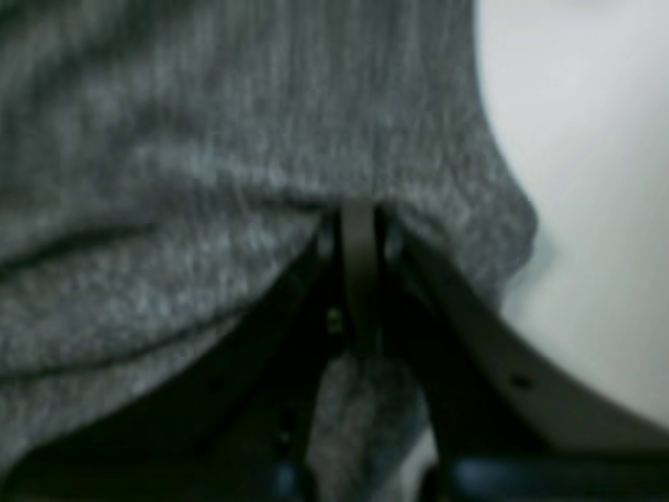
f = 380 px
**Question:** The spot at pixel <456, 322> and the spot at pixel <647, 45>: which of them is farther from the lens?
**Answer:** The spot at pixel <647, 45>.

**Question:** What is the distance between the camera and the spot at pixel <559, 117>?
**Answer:** 12cm.

**Question:** Let me know the depth of the spot at pixel <494, 139>.
**Answer:** 12cm.

**Question:** depth from camera for the spot at pixel <539, 74>
**Answer:** 12cm.

**Question:** Between the spot at pixel <456, 322> and the spot at pixel <494, 139>, how far is it?
**Answer:** 7cm.

**Question:** Work out how far the spot at pixel <630, 79> is from the camera's viewpoint.
**Answer:** 12cm.

